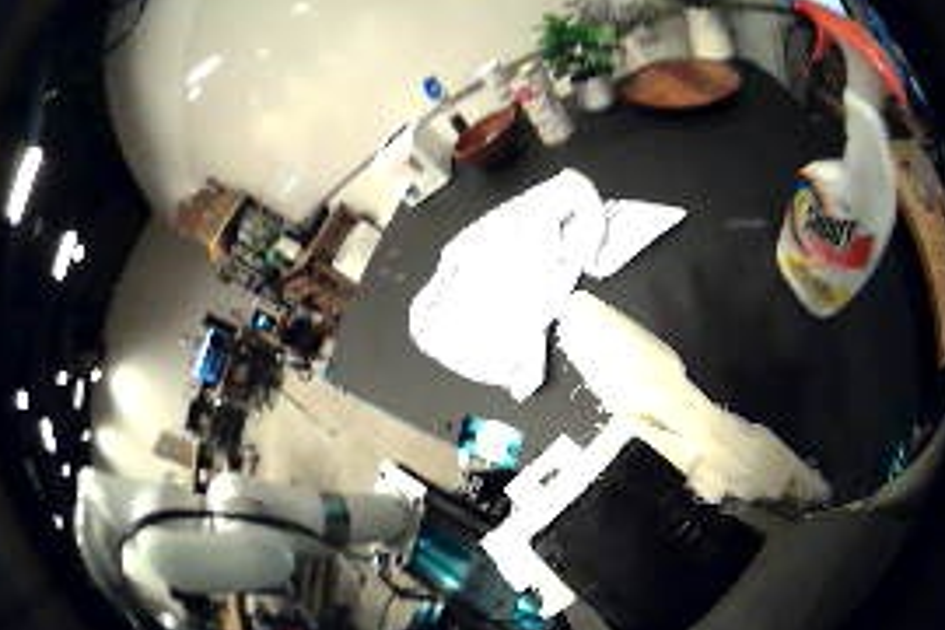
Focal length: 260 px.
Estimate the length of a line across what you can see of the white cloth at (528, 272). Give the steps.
Actual size ~ 31.8 cm
Edge pixels: (448, 367), (598, 191)
Size in the image = sqrt((598 - 448)**2 + (367 - 191)**2) = 231 px
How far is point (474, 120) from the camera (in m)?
0.85
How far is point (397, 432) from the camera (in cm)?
144.2
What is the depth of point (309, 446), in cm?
194.7
